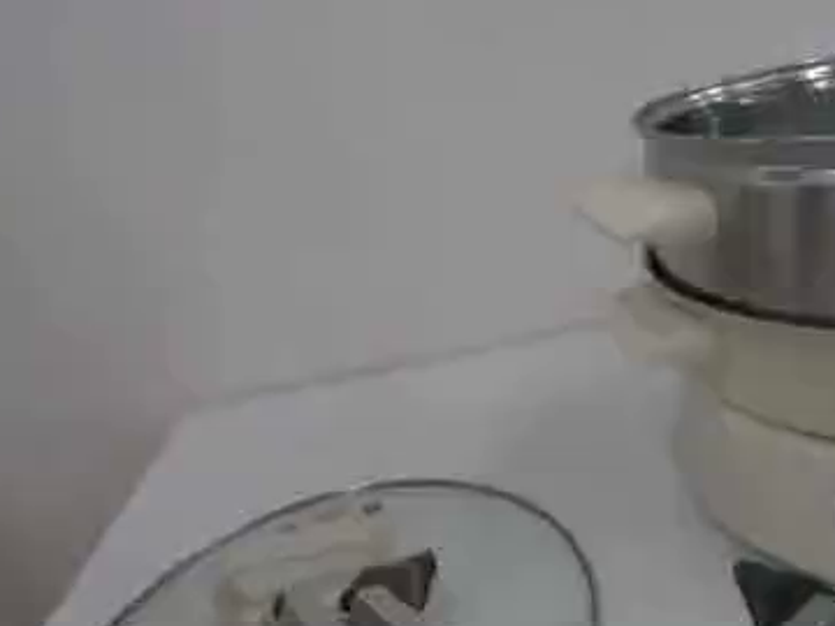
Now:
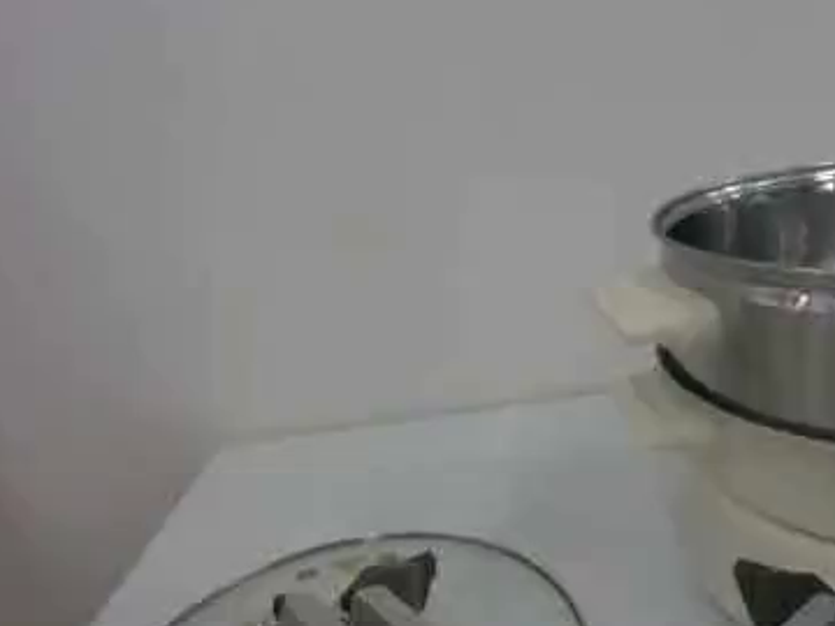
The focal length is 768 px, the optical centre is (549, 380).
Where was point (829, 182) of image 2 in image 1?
[819, 79]
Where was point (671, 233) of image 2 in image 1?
[655, 128]
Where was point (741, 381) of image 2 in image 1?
[737, 276]
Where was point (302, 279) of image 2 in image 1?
[268, 230]
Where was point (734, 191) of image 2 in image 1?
[716, 93]
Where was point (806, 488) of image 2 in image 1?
[812, 386]
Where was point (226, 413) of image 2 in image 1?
[200, 378]
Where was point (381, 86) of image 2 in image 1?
[335, 16]
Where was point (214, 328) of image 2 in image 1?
[180, 288]
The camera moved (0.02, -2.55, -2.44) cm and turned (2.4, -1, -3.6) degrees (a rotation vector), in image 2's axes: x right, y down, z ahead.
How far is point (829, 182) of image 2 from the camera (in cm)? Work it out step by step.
Same point in image 1: (819, 79)
Lens distortion: small
Corrected for the turn = (819, 79) rotated by (-2.4, 1, 3.6) degrees = (847, 131)
Shift in y = 131 - 182 = -51 px
Pixels from centre = 131 - 380 = -249 px
Depth = (focal length × move down - pixels from centre × move ahead) / shift = (768 × (-2.55) - (-249) × (-2.44)) / (-51) = (-1958.4 - 607.56) / (-51) = -2565.96 / (-51) = 50.3 cm
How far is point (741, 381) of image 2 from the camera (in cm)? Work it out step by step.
Same point in image 1: (737, 276)
Lens distortion: small
Corrected for the turn = (737, 276) rotated by (-2.4, 1, 3.6) degrees = (756, 321)
Shift in y = 321 - 381 = -60 px
Pixels from centre = 321 - 380 = -59 px
Depth = (focal length × move down - pixels from centre × move ahead) / shift = (768 × (-2.55) - (-59) × (-2.44)) / (-60) = (-1958.4 - 143.96) / (-60) = -2102.36 / (-60) = 35.0 cm
